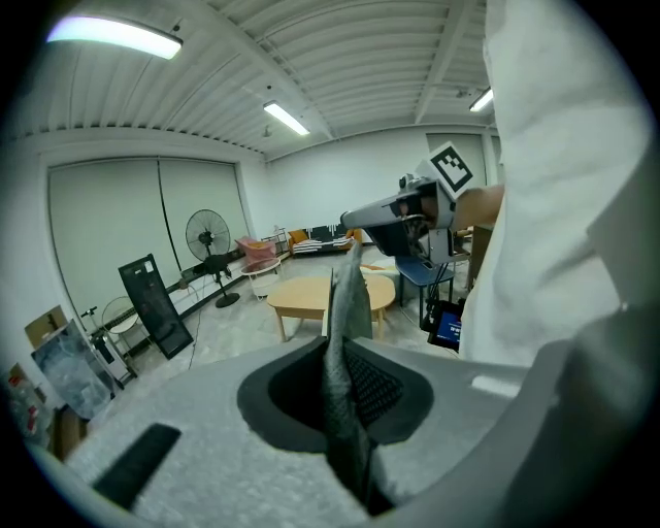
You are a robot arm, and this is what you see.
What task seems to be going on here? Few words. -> Handling a piece of grey cloth
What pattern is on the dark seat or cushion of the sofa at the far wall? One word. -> Striped
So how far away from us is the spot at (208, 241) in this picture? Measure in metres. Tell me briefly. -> Somewhere near 1.95 metres.
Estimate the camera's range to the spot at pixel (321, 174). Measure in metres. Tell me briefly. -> Approximately 3.58 metres.
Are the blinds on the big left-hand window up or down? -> The blinds are pulled down.
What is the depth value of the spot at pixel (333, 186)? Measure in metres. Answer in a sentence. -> The camera is 3.60 metres from the spot at pixel (333, 186).
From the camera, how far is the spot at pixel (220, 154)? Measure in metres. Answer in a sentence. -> It's about 2.42 metres away.
